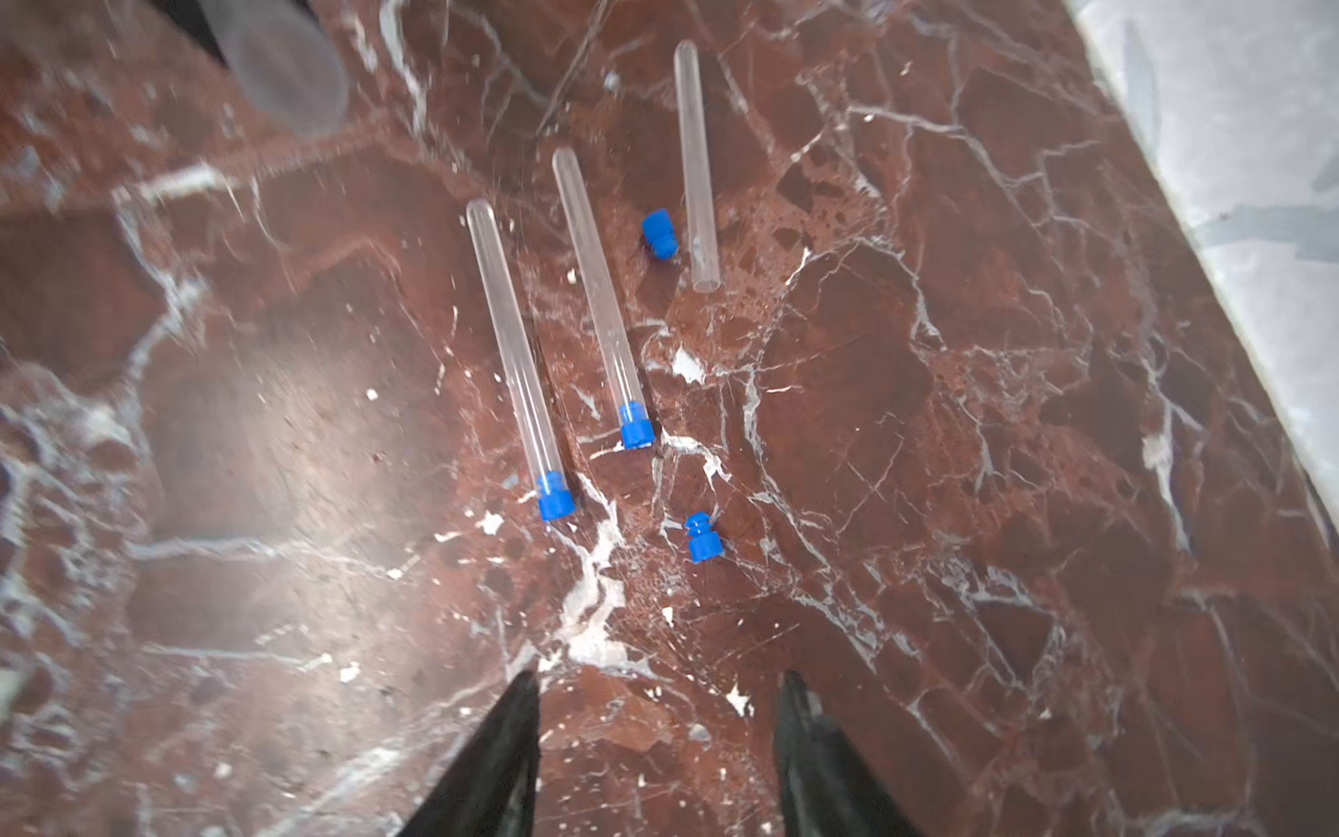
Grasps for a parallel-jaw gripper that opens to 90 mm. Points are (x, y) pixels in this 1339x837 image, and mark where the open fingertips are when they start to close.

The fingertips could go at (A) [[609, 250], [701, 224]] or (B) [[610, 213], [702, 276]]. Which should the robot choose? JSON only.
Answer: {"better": "B", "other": "blocked"}

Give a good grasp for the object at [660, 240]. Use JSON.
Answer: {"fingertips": [[628, 253], [687, 233]]}

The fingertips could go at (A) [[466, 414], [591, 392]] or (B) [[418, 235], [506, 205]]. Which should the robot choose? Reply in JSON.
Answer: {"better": "A", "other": "off_balance"}

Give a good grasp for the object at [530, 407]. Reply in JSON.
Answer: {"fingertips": [[482, 365], [552, 347]]}

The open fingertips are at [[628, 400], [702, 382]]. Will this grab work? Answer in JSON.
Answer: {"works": false, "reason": "finger_hits_object"}

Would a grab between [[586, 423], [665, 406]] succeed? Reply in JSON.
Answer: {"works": false, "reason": "off_balance"}

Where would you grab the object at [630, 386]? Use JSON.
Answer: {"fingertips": [[566, 303], [632, 289]]}

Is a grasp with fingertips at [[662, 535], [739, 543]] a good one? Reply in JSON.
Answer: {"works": true}

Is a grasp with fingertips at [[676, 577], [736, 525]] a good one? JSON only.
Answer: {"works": true}

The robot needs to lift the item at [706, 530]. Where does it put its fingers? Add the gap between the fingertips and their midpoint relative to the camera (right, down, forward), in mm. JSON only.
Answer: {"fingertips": [[674, 538], [727, 537]], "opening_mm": 28, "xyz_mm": [24, 54, 235]}

